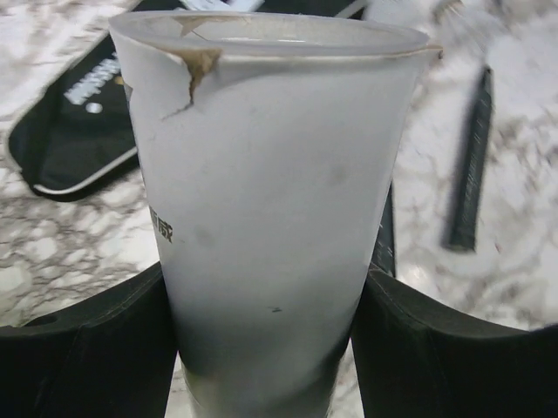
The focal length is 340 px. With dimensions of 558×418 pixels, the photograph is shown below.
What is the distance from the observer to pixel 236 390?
0.10 m

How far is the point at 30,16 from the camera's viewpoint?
14.50 inches

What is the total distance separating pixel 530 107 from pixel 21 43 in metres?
0.57

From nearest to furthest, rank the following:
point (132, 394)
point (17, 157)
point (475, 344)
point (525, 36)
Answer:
point (475, 344), point (132, 394), point (17, 157), point (525, 36)

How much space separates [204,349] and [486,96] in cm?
39.6

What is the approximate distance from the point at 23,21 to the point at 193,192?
450 mm

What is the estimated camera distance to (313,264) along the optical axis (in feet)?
0.24

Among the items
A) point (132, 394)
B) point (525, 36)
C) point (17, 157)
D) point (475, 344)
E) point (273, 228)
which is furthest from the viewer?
point (525, 36)

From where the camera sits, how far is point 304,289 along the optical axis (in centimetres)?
7.8

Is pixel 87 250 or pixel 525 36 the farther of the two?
pixel 525 36

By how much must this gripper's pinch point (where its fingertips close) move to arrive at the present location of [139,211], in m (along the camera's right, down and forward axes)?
(-0.139, -0.021, 0.197)

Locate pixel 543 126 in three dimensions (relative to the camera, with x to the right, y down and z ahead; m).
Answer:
(0.297, -0.098, 0.382)

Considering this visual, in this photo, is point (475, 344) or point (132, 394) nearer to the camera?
point (475, 344)

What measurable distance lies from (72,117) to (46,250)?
0.443 feet

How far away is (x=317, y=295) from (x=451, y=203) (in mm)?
334

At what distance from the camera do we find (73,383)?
6.4cm

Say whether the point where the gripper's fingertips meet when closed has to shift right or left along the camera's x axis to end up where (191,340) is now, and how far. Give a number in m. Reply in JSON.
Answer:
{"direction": "left", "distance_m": 0.019}

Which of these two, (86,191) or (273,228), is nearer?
(273,228)

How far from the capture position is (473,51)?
0.39m

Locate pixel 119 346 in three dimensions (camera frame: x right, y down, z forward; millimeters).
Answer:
(-39, 32, 81)

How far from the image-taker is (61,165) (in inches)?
12.74

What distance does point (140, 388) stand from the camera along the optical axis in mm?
93

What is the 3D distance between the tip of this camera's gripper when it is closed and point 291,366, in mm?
63

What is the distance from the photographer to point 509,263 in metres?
0.36

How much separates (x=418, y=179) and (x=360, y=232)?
1.045 ft

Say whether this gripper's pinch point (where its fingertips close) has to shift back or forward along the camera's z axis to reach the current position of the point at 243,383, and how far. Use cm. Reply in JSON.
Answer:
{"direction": "back", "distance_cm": 5.6}

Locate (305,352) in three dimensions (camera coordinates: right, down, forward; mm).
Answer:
(6, 37, 90)
